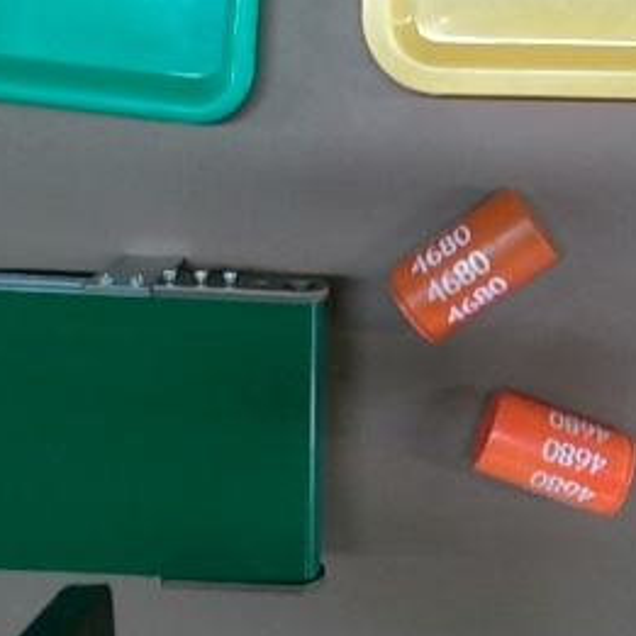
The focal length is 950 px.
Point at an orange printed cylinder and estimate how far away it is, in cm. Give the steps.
Location: (464, 269)
Opposite edges: (402, 312), (533, 222)
Apparent size = sqrt((533 - 402)^2 + (312 - 222)^2) = 159 px
Physical size ≈ 8.2 cm
Distance = focal length * physical size / apparent size = 950 * 8.2 / 159 = 49.0 cm
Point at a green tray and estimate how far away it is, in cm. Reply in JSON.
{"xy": [140, 25], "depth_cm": 48.2}
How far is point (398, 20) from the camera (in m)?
0.47
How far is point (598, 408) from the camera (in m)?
0.54
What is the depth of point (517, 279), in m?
0.49
